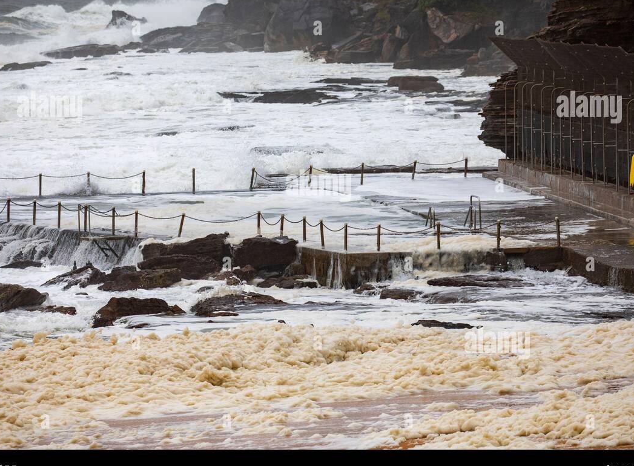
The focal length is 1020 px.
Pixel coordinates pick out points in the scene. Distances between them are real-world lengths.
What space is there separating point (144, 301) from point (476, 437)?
8195mm

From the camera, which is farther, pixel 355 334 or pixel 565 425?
pixel 355 334

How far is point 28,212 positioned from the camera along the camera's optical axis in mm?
23896

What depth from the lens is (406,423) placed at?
8671 millimetres

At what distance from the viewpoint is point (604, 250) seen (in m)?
16.9

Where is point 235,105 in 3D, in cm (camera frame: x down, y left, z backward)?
(-720, 459, -5748)

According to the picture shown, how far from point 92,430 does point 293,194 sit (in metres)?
17.3

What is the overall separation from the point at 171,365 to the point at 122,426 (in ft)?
6.50

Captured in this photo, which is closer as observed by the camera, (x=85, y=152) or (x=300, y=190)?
(x=300, y=190)

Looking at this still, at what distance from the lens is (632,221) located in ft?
62.0

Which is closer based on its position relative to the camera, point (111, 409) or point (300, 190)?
point (111, 409)

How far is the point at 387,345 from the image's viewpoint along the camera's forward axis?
12096 mm

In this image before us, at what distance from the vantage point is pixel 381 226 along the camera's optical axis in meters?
19.1

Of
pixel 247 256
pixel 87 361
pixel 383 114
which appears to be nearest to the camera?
pixel 87 361

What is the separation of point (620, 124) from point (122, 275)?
11.4 m

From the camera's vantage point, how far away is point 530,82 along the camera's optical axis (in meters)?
26.6

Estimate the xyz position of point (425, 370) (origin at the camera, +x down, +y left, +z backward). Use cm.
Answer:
(143, -113, -1068)

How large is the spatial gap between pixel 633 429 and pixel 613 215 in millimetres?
12265

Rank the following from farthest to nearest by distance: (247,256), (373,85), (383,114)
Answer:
(373,85) > (383,114) > (247,256)

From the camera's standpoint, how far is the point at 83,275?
18.3m

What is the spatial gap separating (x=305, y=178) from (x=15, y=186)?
30.4ft

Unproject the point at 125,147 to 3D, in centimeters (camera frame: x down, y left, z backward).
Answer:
(-346, 780, -4136)

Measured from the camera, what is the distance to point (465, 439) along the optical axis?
8.07 metres
